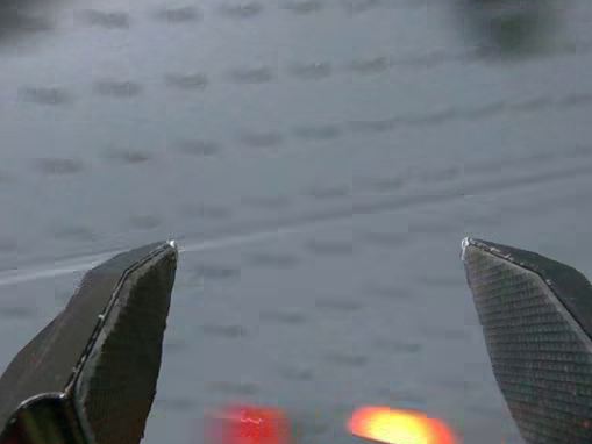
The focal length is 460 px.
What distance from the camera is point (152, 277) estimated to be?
0.09 m

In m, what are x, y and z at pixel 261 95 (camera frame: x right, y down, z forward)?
(-0.017, -0.061, 0.219)

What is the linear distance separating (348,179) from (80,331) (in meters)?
0.18

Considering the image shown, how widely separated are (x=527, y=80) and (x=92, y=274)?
260 mm

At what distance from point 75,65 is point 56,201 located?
0.199ft

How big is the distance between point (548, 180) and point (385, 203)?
0.10 metres

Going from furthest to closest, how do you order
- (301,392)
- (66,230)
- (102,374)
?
(301,392), (66,230), (102,374)

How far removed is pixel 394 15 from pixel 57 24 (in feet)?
0.52

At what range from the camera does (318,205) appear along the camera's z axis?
0.772 ft

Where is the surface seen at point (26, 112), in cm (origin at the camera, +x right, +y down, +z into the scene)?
(-11.7, -4.8, 19.1)

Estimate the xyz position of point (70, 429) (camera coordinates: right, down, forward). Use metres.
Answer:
(-0.030, 0.028, 0.059)

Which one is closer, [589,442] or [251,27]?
[589,442]

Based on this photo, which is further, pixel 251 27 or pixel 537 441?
pixel 251 27

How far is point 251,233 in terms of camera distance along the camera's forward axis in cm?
22.7

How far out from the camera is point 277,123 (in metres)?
0.22

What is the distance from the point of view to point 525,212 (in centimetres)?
27.1

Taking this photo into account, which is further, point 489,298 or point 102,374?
point 489,298

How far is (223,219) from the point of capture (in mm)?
223

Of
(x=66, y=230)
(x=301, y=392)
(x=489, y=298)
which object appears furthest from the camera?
(x=301, y=392)

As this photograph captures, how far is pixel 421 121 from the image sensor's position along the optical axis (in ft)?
0.80

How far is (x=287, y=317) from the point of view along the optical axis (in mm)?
238

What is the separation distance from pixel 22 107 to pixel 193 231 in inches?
3.62

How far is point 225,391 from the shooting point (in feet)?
0.76
